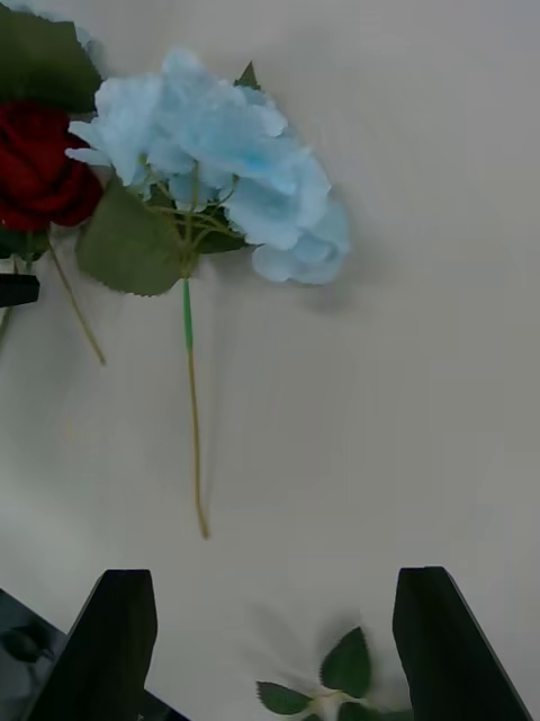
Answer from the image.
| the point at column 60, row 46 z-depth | 0.276 metres |
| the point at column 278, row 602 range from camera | 0.320 metres |
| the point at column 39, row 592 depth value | 0.442 metres |
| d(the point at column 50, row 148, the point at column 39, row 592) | 0.412 metres |
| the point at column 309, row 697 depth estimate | 0.297 metres |
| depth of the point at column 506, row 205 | 0.225 metres |
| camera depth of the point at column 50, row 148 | 0.301 metres |
